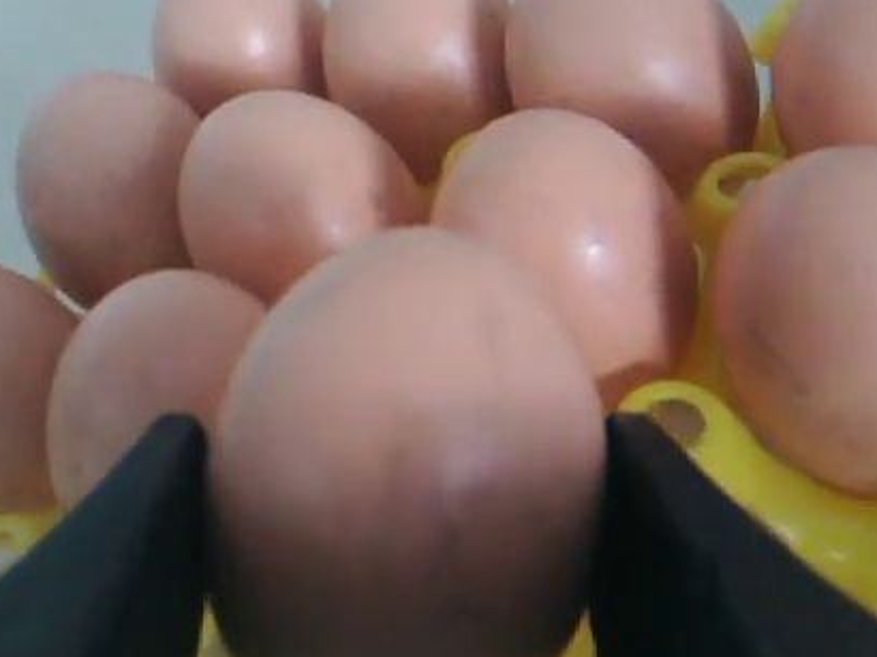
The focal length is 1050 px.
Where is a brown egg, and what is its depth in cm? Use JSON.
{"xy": [405, 463], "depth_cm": 9.7}
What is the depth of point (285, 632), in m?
0.100
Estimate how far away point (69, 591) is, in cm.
8.0
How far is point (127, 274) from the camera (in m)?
0.210
